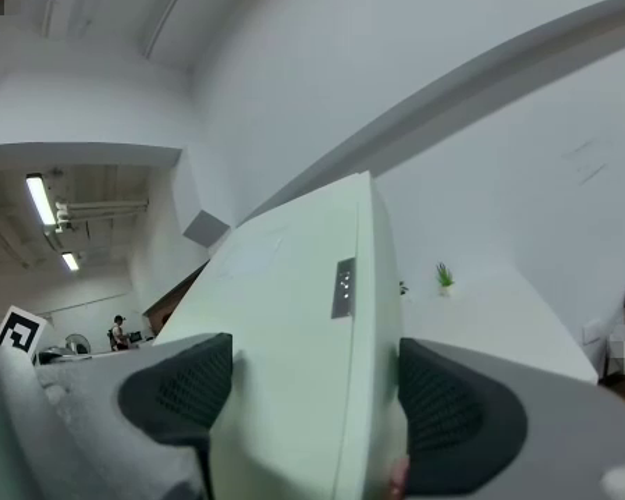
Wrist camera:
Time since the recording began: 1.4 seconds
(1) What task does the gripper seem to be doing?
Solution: It seems to be gripping or handling a large, pale, box-like object.
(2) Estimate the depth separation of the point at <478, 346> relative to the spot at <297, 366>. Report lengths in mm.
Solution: 529 mm.
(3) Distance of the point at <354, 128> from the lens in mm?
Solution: 752 mm.
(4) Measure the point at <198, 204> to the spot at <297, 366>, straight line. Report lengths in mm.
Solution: 1381 mm.
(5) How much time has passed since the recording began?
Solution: 1.4 seconds
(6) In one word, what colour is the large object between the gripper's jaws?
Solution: White
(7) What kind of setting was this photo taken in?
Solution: An indoor room with white walls
